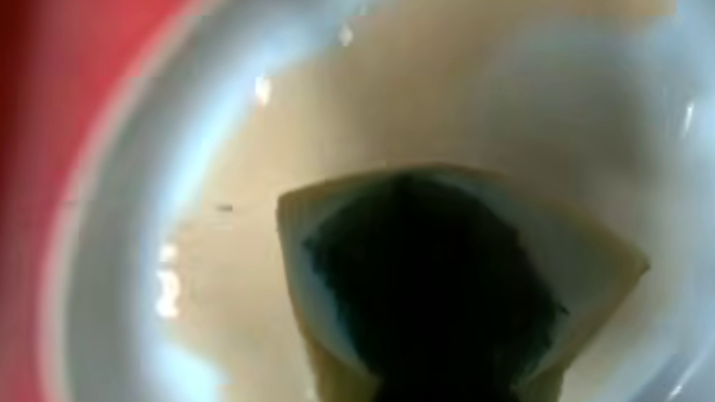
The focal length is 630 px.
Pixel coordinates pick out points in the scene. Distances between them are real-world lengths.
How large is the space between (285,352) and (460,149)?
0.06 m

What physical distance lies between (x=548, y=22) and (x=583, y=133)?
2.8 centimetres

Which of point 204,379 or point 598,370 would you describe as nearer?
point 204,379

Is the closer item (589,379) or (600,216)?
(600,216)

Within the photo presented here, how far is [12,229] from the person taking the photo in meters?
0.12

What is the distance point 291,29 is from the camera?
11.7 centimetres

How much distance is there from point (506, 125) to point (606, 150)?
0.03m

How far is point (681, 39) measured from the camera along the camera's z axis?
0.14 meters

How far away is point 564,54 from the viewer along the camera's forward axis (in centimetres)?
13.1

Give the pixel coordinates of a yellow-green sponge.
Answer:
[604, 272]

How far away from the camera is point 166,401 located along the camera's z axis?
0.14 m

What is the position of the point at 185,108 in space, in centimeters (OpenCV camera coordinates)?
(-3.0, -1.7, 11.7)

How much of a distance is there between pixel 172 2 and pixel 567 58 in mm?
80

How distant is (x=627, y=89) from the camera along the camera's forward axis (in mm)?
137

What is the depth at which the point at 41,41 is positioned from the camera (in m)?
0.11

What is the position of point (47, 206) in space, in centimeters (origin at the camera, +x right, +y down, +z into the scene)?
(-5.4, 0.1, 11.8)

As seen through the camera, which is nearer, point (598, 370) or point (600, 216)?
point (600, 216)

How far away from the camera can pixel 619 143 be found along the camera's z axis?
14.2 centimetres
